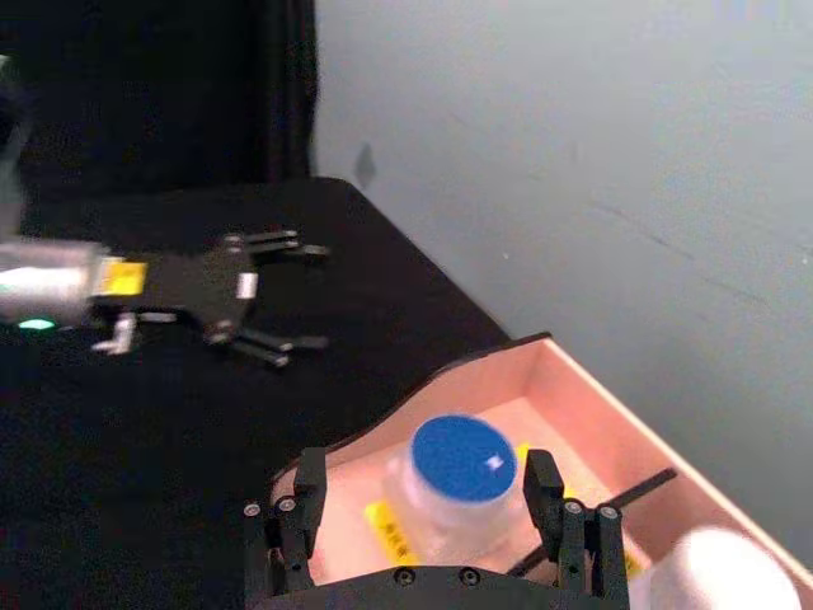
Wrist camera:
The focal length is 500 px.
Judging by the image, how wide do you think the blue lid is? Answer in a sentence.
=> I'd say 5 centimeters.
